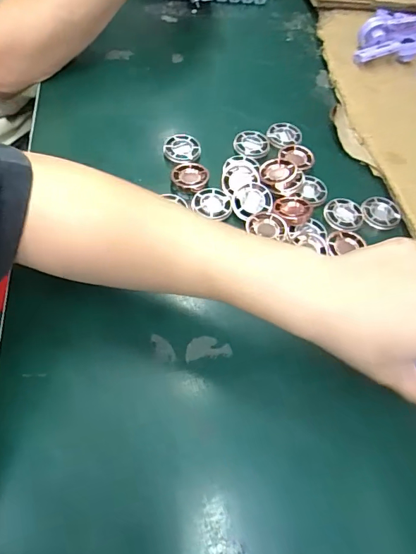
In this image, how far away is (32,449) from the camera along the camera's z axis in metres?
0.287

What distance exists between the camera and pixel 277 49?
1.883 ft

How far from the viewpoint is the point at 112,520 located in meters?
0.273

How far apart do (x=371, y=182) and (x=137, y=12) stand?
41.8 centimetres

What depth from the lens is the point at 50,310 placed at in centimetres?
31.8

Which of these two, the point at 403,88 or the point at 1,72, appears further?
the point at 403,88

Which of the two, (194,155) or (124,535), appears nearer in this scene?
(124,535)

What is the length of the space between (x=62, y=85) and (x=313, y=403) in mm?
462

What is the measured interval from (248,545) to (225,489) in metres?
0.036

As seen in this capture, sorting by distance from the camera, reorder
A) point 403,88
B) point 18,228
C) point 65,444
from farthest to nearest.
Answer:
point 403,88 > point 65,444 > point 18,228

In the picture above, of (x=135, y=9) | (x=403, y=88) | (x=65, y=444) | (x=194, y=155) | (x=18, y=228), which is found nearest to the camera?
(x=18, y=228)

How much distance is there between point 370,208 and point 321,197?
5.2 centimetres

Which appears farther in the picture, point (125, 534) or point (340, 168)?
point (340, 168)

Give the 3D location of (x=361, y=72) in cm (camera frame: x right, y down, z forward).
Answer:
(20.4, -27.2, 54.0)

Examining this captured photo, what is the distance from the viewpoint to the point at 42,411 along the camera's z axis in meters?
0.299

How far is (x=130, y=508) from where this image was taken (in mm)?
277

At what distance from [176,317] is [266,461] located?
0.422 feet

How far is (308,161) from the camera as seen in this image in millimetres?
446

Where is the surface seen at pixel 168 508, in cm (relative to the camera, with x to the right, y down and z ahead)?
(-2.7, 15.8, 27.7)

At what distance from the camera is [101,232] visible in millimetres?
266

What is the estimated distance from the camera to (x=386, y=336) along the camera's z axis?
9.61 inches

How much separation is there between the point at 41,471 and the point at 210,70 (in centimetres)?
49.6

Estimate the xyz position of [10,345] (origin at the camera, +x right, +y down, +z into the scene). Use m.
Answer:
(-0.149, 0.052, 0.308)
